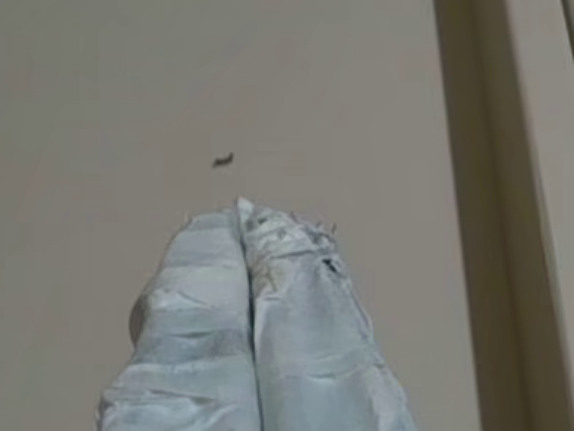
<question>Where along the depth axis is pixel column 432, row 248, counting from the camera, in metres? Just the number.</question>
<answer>0.255</answer>
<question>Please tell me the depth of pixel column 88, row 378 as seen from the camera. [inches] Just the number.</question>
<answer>9.0</answer>
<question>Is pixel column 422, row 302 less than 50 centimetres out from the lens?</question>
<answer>Yep</answer>
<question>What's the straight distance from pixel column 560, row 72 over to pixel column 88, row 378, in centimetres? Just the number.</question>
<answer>14.7</answer>
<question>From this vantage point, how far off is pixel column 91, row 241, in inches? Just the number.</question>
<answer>9.8</answer>
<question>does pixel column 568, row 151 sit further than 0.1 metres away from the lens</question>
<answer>Yep</answer>
